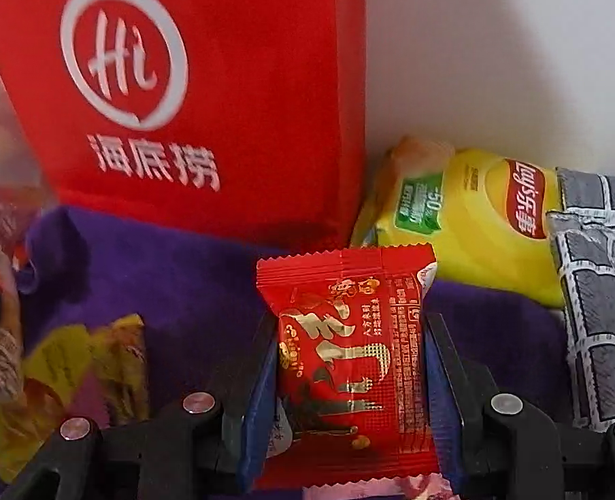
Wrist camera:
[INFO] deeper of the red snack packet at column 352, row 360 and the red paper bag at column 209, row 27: the red paper bag
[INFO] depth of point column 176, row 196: 241 mm
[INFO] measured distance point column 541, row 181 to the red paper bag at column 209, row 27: 231 mm
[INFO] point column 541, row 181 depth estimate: 253 mm
